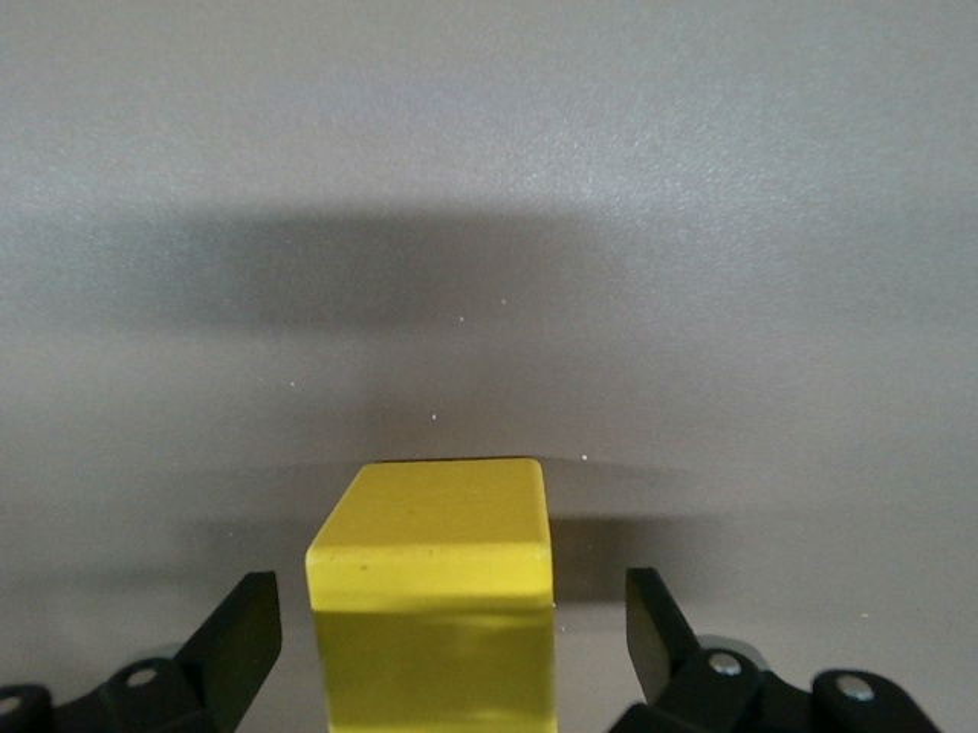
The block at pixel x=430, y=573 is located 4.3 cm from the end effector's fingertips.
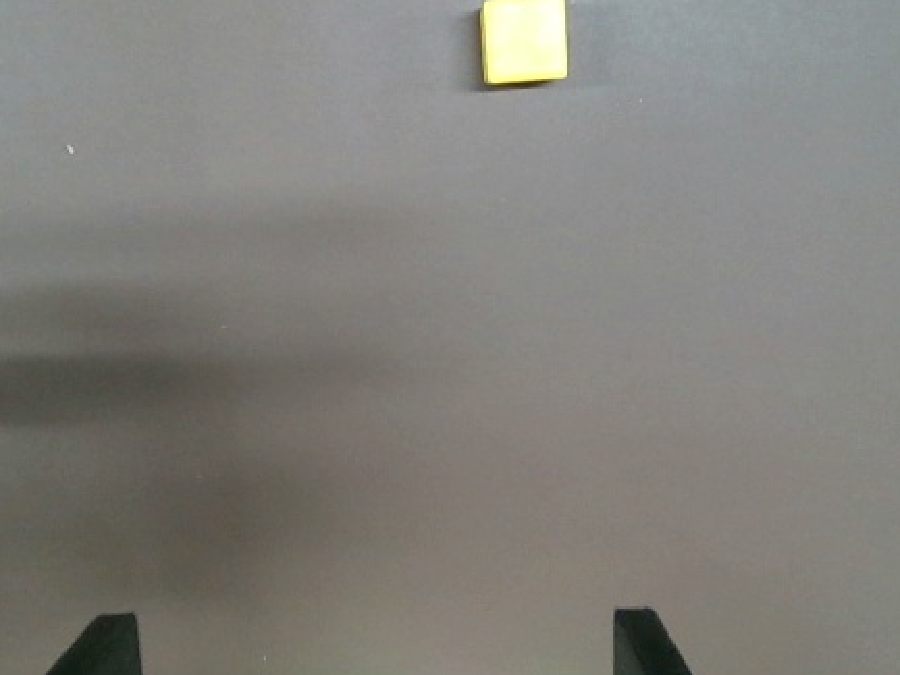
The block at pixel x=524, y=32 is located 42.5 cm from the end effector's fingertips.
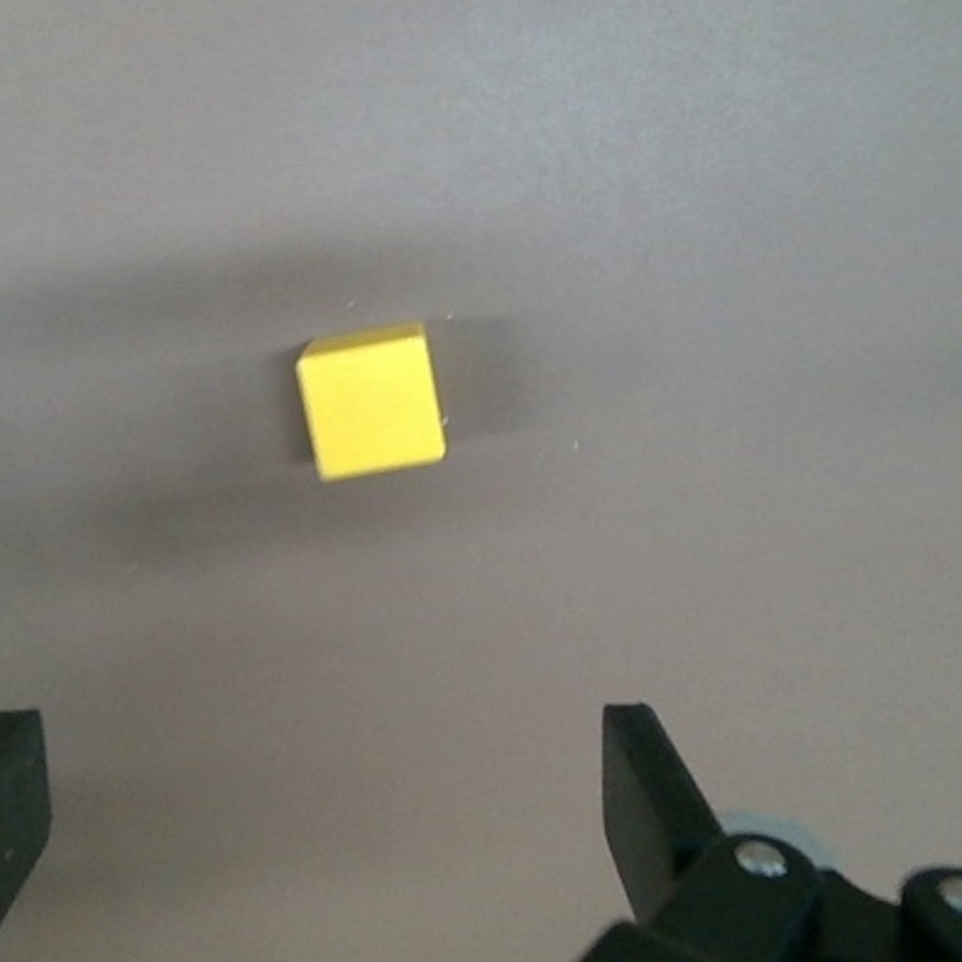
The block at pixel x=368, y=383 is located 22.1 cm from the end effector's fingertips.
